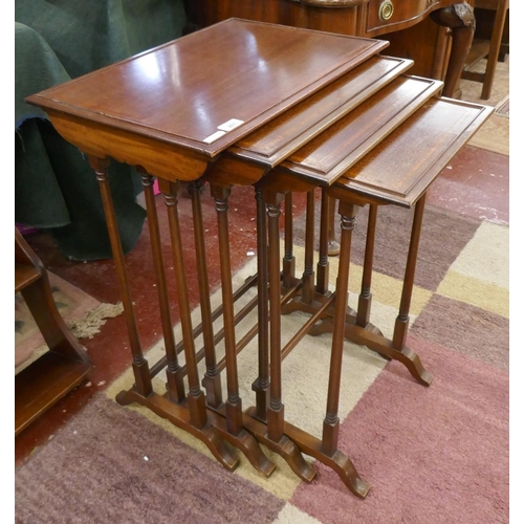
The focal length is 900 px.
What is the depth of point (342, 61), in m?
1.527
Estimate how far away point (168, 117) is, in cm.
137.9
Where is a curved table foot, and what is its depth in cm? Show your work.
Pixel: (182, 423)
Edge pixels: (121, 391), (239, 461)
Size in the image = √((239 − 121)² + (461 − 391)²) = 137 px
Physical size ≈ 26.7 cm
Distance = focal length × physical size ÷ size in the image = 900 × 26.7 ÷ 137 = 175.4 cm
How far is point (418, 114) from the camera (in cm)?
151.4
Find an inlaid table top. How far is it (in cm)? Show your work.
Pixel: (210, 85)
Edge pixels: (27, 101), (386, 44)
Size in the image = √((386 − 27)² + (101 − 44)²) = 363 px
Physical size ≈ 59.8 cm
Distance = focal length × physical size ÷ size in the image = 900 × 59.8 ÷ 363 = 148.3 cm
